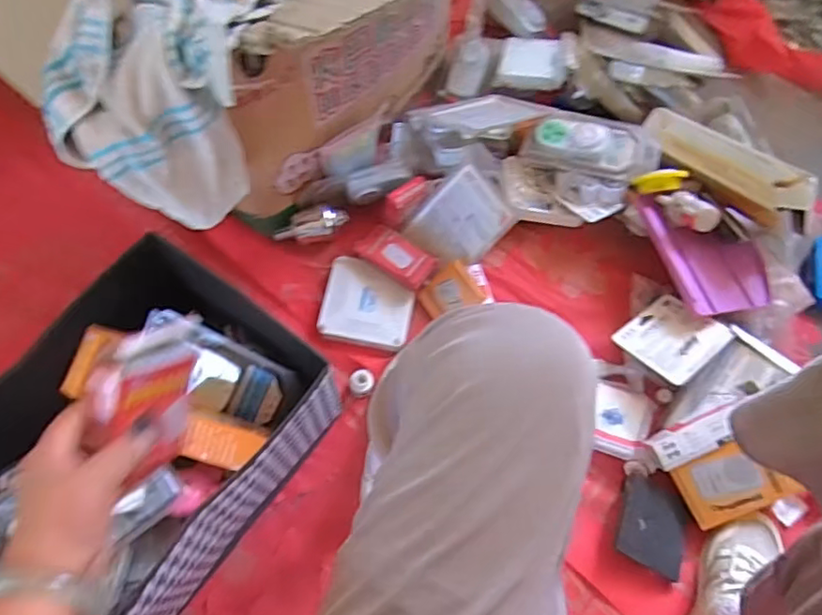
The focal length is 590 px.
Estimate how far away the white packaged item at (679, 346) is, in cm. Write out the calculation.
Opposite edges: (663, 380), (721, 322)
Actual size ≈ 11.3 cm
Size in the image = sqrt((721 - 663)^2 + (380 - 322)^2) = 82 px
Distance from the camera = focal length * actual size / size in the image = 590 * 11.3 / 82 = 81.3 cm
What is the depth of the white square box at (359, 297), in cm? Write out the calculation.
Opposite edges: (323, 293), (412, 314)
Actual size ≈ 13.4 cm
Size in the image = sqrt((412 - 323)^2 + (314 - 293)^2) = 91 px
Distance from the camera = focal length * actual size / size in the image = 590 * 13.4 / 91 = 86.9 cm
